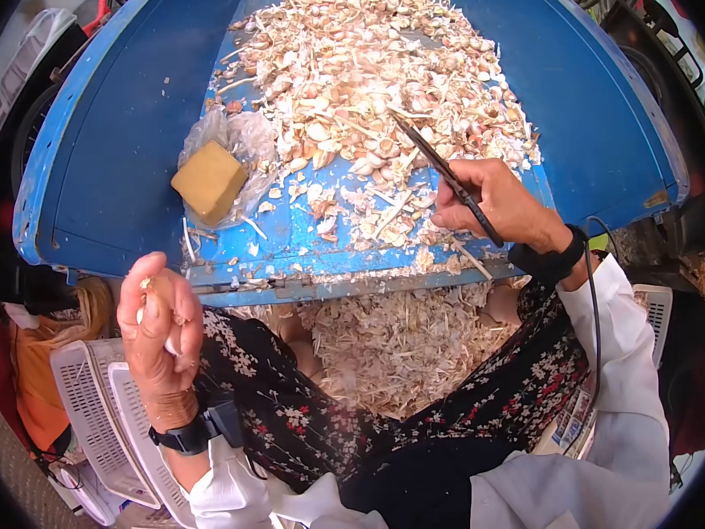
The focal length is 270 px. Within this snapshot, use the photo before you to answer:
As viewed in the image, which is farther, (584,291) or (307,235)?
(307,235)

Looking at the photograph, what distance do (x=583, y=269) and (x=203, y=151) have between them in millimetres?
487

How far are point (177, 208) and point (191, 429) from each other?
29.8cm

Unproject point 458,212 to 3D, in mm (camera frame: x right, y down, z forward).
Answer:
(101, -48, 241)

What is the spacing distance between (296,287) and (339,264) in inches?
2.36

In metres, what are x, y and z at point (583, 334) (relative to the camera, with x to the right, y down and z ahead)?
(0.267, 0.085, 0.220)

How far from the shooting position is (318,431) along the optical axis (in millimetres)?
313

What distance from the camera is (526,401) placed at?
278mm

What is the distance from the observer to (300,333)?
2.050 ft

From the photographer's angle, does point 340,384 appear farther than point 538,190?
Yes

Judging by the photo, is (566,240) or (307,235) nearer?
(566,240)

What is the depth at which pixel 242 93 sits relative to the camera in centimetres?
38.6

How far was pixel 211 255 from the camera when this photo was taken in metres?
0.339

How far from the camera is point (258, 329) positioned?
349 mm

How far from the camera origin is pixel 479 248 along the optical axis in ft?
1.105

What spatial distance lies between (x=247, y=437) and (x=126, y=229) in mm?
281

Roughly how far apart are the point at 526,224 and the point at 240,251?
13.28 inches

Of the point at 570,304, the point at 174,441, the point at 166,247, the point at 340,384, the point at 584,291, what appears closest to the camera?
the point at 174,441

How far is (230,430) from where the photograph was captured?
0.223 meters

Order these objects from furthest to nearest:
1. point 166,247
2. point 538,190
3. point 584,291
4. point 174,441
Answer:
point 538,190, point 166,247, point 584,291, point 174,441

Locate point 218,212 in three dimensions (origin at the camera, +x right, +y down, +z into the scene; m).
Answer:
(-0.179, -0.068, 0.327)

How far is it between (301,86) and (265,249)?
0.256 metres

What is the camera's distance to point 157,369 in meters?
0.152
